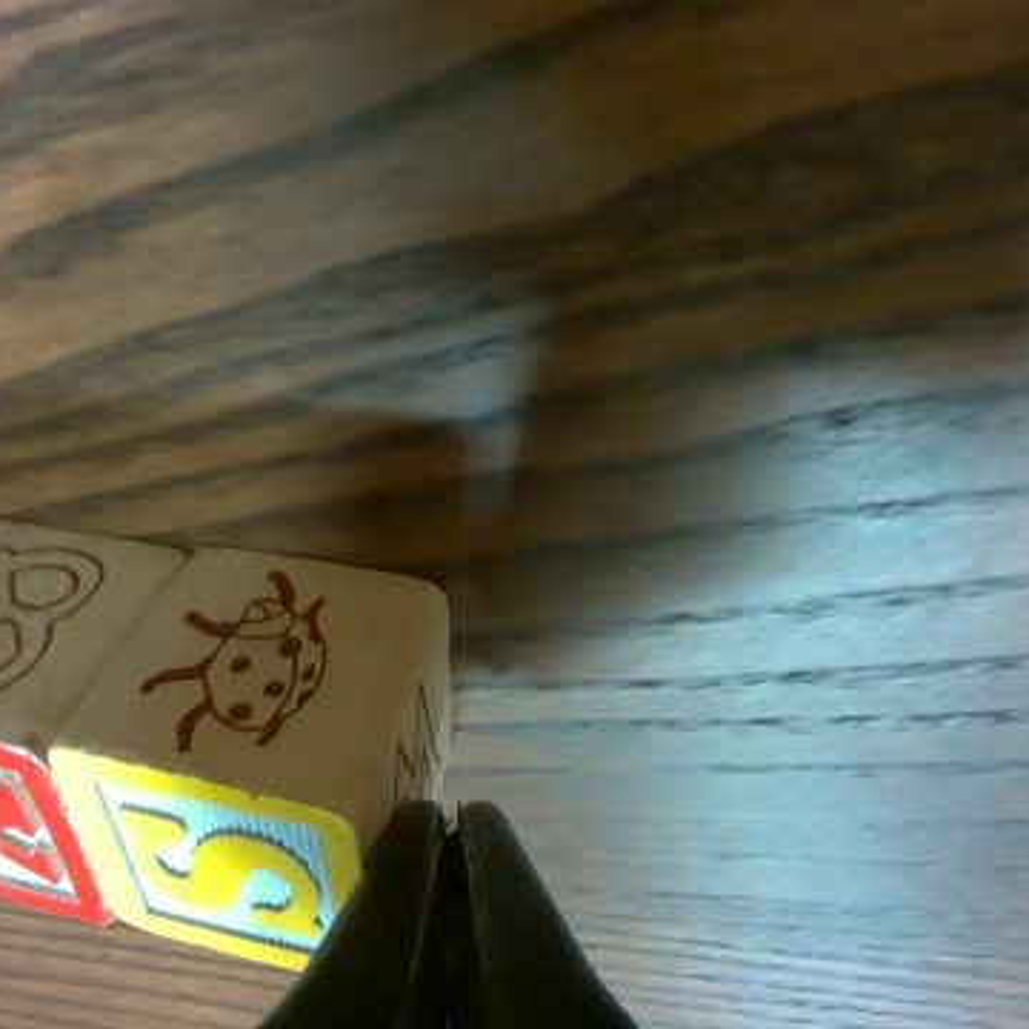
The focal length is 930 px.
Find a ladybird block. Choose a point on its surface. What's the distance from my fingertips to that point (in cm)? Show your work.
Where the fingertips would meet: pixel (435, 851), depth ≈ 9.5 cm
Ladybird block: pixel (252, 741), depth ≈ 8.2 cm
Forward = object depth − fingertip depth = 8.2 − 9.5 = -1.3 cm
Right of the fingertips ≈ -1.6 cm
Down from the fingertips ≈ -1.4 cm
Total distance = √(forward² + right² + down²) = √((-1.3)² + (-1.6)² + (-1.4)²) = 2.5 cm
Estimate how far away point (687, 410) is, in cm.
8.0
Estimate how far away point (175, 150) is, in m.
0.079
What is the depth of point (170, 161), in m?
0.079
